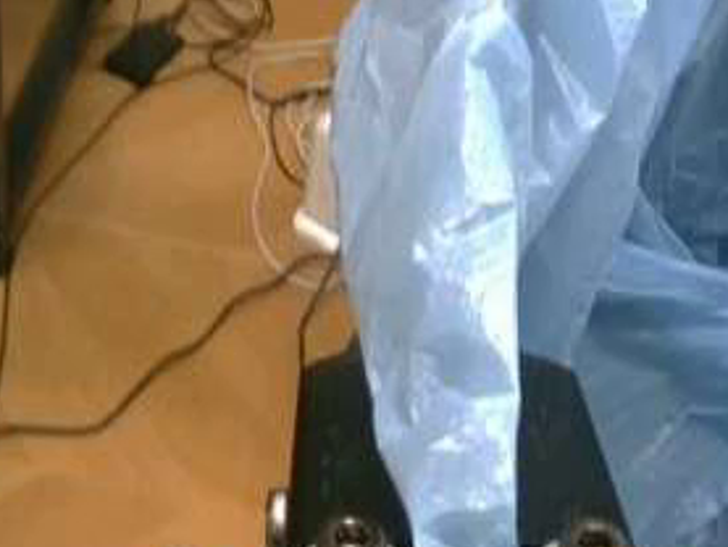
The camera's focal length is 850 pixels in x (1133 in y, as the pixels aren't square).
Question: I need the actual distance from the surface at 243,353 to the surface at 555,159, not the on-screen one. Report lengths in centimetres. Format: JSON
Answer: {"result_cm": 109.8}

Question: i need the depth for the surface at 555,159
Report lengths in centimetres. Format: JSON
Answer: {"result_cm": 11.7}

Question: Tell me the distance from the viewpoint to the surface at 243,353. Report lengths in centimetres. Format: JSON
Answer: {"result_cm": 119.4}

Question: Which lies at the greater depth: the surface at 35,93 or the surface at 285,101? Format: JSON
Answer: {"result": "surface at 285,101"}

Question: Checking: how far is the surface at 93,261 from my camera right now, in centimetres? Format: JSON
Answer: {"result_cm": 125.1}

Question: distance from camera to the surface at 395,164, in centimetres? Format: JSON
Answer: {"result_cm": 11.1}

